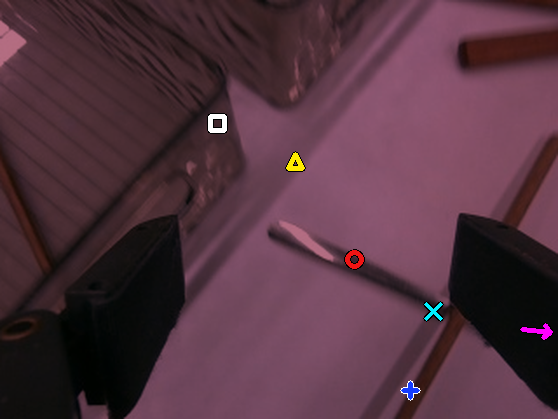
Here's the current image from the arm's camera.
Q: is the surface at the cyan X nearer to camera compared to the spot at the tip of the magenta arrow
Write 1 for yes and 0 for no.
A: 0
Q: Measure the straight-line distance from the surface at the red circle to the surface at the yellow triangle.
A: 5.8 cm.
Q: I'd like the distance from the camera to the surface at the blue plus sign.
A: 16.9 cm.
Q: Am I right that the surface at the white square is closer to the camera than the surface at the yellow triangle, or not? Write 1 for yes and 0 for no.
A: 1
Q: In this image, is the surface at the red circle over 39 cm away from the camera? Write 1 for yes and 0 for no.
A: 0
